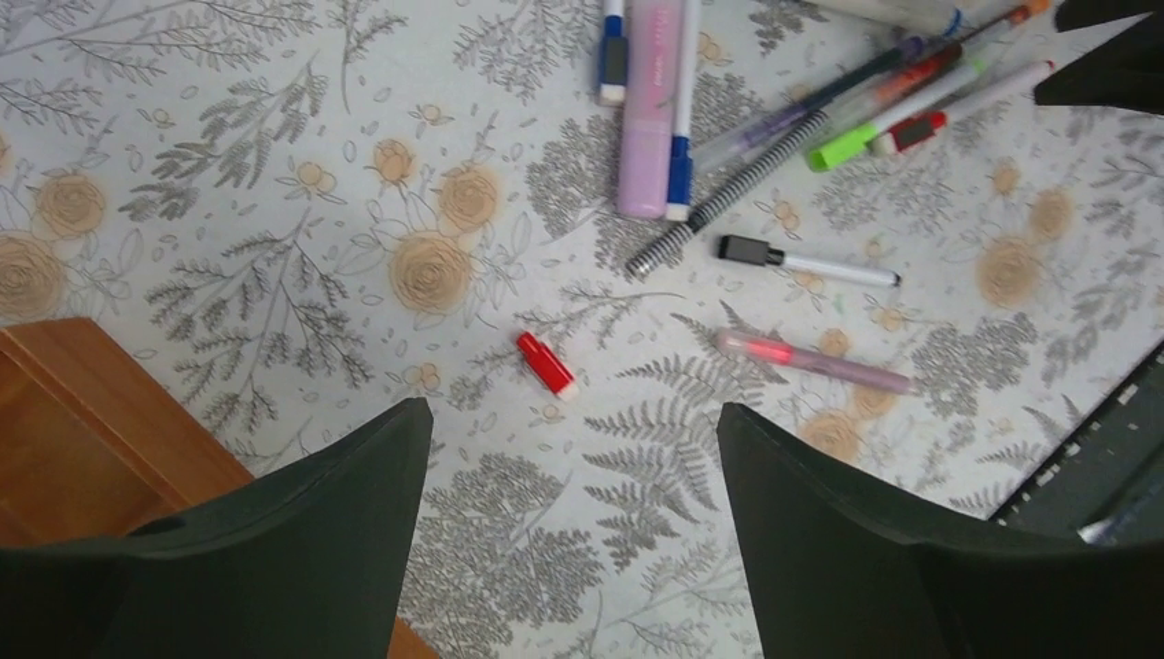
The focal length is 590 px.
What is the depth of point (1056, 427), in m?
0.359
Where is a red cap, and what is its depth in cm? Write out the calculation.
Pixel: (544, 360)
Opposite edges: (520, 335), (572, 395)
Size in pixels = sqrt((572 - 520)^2 + (395 - 335)^2) = 79 px
Actual size: about 4.0 cm
Depth = focal length * actual size / size in pixels = 590 * 4.0 / 79 = 29.9 cm
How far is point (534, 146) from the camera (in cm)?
29.1
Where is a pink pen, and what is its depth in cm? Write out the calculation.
Pixel: (648, 40)
Opposite edges: (625, 106), (673, 110)
Size in pixels = sqrt((673 - 625)^2 + (110 - 106)^2) = 48 px
Actual size: about 2.3 cm
Depth = focal length * actual size / size in pixels = 590 * 2.3 / 48 = 28.3 cm
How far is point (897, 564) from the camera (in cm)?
6.6
